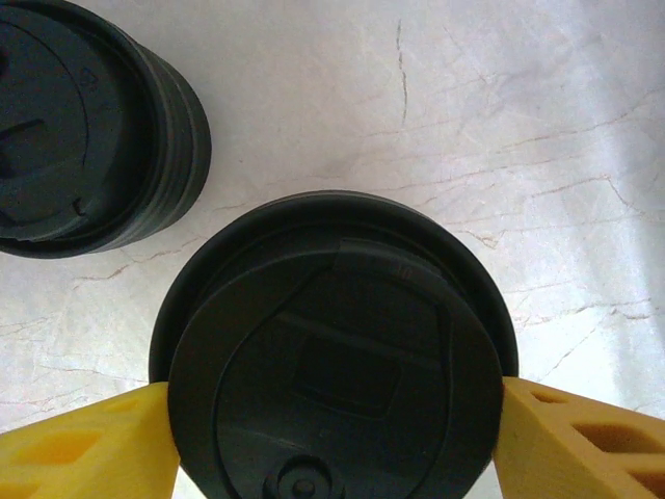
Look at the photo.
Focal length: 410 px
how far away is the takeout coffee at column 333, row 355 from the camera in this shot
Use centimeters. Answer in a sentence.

From where the picture was taken, the takeout coffee at column 333, row 355 is about 8.2 centimeters away.

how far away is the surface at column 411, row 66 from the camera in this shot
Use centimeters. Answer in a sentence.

From where the picture was taken, the surface at column 411, row 66 is about 18.8 centimeters away.

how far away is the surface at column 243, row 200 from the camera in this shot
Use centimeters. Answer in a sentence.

From where the picture was taken, the surface at column 243, row 200 is about 19.8 centimeters away.

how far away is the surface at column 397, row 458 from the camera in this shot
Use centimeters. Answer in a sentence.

From where the picture was taken, the surface at column 397, row 458 is about 8.6 centimeters away.

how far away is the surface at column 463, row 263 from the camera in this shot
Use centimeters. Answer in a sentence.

From where the picture was taken, the surface at column 463, row 263 is about 9.4 centimeters away.

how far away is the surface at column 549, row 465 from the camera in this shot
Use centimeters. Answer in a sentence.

From where the picture was taken, the surface at column 549, row 465 is about 6.7 centimeters away.

